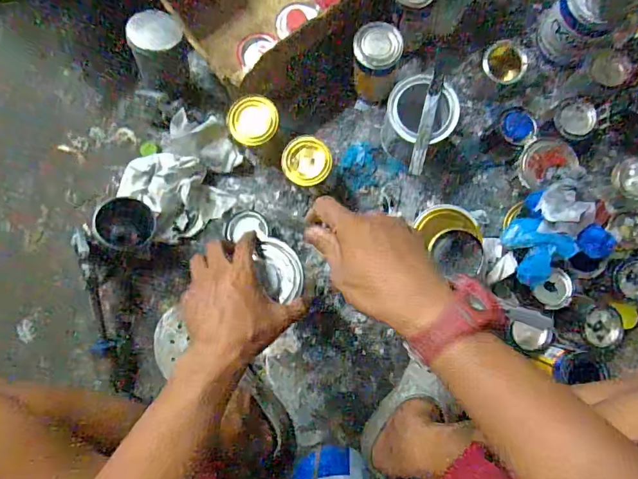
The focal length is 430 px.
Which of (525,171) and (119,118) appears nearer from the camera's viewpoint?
(525,171)

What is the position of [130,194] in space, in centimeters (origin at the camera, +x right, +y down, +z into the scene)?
(-30.2, -7.2, 72.2)

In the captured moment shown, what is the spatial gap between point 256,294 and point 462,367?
0.770ft

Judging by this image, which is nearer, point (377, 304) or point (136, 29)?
point (377, 304)

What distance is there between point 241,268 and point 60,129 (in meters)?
0.54

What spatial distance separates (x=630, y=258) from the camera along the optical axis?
0.63m

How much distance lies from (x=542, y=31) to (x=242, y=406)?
78.0 centimetres

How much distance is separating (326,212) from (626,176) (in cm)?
57.7

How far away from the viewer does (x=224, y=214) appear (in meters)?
0.76

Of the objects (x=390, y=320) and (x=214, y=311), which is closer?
(x=390, y=320)

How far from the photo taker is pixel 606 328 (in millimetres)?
642

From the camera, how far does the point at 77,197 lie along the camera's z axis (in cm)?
80.8

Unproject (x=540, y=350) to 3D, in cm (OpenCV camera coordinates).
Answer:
(35.8, 17.9, 66.1)

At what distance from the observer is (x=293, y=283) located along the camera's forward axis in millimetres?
541

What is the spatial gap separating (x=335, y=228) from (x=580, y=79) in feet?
1.87

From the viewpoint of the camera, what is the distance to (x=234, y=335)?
424mm

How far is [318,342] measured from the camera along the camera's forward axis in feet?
2.45

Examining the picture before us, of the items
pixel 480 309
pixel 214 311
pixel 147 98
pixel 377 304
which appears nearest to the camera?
pixel 480 309

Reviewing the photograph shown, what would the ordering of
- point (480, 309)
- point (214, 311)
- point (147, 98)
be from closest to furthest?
1. point (480, 309)
2. point (214, 311)
3. point (147, 98)

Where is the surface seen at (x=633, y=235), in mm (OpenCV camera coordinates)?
(506, -6, 645)

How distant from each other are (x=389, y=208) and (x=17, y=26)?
61.9 centimetres

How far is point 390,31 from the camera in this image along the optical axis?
629 mm

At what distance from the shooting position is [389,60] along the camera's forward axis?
64.5 centimetres
